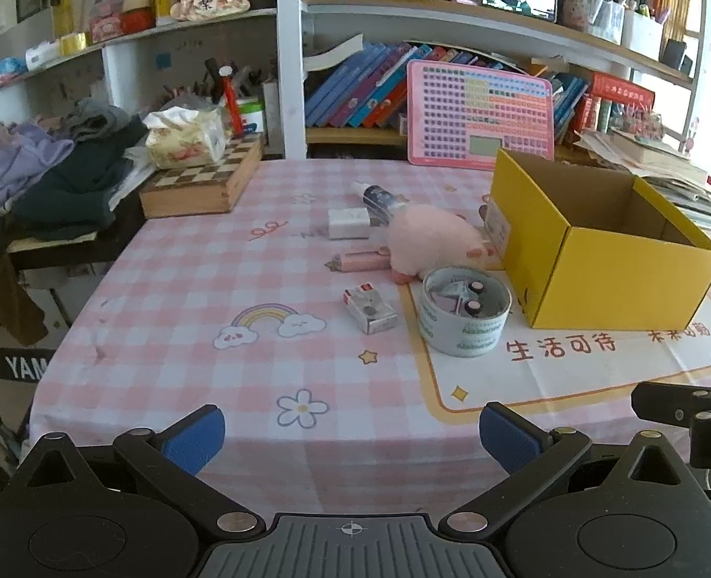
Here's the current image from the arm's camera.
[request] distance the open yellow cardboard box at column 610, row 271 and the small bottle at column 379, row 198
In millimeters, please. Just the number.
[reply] 323
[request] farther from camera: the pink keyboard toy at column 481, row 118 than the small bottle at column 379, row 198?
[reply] yes
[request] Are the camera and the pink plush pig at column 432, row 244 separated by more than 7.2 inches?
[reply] yes
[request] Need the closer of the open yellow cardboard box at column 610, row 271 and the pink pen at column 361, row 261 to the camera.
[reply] open yellow cardboard box
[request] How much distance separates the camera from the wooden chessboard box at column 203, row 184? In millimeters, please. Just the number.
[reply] 538
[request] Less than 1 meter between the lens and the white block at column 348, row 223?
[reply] yes
